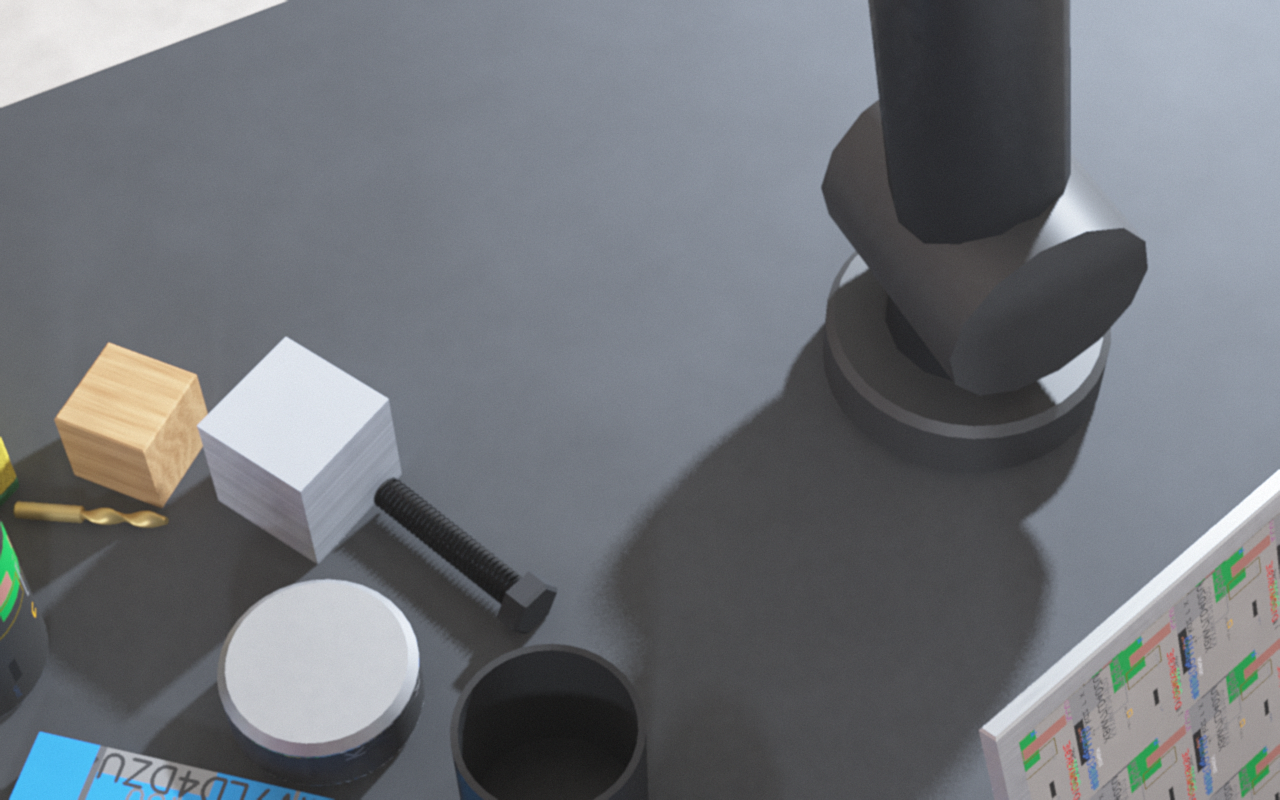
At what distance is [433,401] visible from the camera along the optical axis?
3.756ft

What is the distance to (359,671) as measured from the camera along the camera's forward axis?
1022mm

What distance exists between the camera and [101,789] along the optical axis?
3.330ft

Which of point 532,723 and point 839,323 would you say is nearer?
point 532,723

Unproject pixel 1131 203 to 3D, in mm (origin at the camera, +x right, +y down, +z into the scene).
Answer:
(243, -97, 1207)

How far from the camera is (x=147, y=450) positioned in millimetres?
1078

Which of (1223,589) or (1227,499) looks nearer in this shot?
(1223,589)

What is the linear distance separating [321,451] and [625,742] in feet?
0.61

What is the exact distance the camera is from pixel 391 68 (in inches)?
49.96

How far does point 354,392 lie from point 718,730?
0.714 ft

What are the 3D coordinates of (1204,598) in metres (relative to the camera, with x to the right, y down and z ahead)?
(0.197, 0.069, 0.850)

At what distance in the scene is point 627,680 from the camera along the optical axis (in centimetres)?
96.7

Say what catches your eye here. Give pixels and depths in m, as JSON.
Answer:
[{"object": "bolt", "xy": [470, 557], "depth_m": 1.072}, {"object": "can", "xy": [321, 682], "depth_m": 1.019}]

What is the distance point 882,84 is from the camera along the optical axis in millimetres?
968

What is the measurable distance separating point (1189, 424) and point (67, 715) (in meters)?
0.52

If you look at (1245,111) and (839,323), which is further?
(1245,111)

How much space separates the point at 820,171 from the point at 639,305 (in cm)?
12.3

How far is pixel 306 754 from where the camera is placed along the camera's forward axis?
3.293 ft
